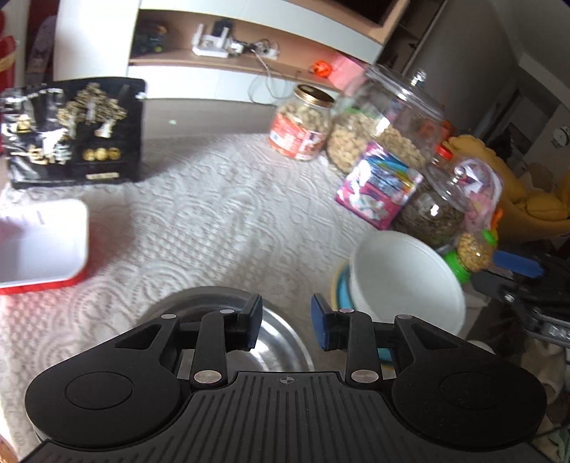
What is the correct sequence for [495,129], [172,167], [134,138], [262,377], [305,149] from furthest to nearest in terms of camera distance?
[495,129] > [305,149] > [172,167] > [134,138] > [262,377]

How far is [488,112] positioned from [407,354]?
569.5cm

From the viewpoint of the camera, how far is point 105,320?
0.735 ft

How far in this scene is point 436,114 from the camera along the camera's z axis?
47.8 cm

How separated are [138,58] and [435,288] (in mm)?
1637

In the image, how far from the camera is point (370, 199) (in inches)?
19.28

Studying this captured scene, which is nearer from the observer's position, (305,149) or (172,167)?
(172,167)

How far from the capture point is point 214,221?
14.54 inches

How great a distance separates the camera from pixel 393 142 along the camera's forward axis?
1.720 ft

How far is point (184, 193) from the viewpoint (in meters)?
0.380

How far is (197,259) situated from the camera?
319 mm

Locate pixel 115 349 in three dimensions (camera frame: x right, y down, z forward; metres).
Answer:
(-0.050, 0.034, 0.061)

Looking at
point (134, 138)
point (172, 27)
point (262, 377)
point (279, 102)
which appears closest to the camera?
point (262, 377)

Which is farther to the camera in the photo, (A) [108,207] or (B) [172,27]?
(B) [172,27]

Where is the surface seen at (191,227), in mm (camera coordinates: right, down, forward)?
(-128, -10, 346)

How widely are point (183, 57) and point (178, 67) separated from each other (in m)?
0.111

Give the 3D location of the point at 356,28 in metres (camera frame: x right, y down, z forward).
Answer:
(0.549, -1.612, 1.559)

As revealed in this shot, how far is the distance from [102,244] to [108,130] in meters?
0.152

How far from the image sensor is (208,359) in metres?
0.069

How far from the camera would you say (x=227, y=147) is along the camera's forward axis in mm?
496

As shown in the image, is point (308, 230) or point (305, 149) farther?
point (305, 149)

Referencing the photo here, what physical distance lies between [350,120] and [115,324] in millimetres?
557

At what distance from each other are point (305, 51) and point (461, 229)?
1.977 meters
